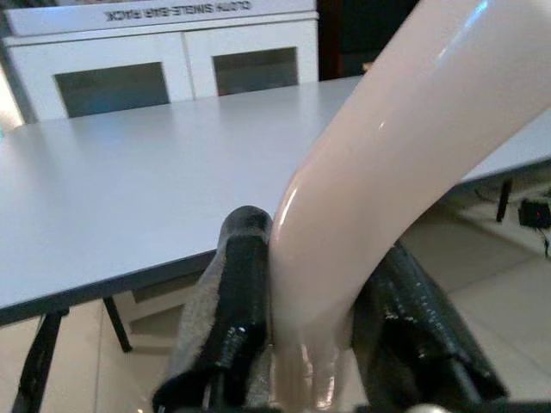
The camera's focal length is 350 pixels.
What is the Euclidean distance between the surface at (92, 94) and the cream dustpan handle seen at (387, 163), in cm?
94.8

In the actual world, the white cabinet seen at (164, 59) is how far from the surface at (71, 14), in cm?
22.7

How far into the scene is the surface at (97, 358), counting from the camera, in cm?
90.1

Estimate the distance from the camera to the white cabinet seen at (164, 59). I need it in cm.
85.3

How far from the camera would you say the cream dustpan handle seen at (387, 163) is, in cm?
5.7

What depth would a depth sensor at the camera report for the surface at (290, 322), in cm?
6.8

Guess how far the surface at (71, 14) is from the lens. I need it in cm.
81.1

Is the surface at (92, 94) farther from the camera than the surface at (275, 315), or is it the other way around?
surface at (92, 94)

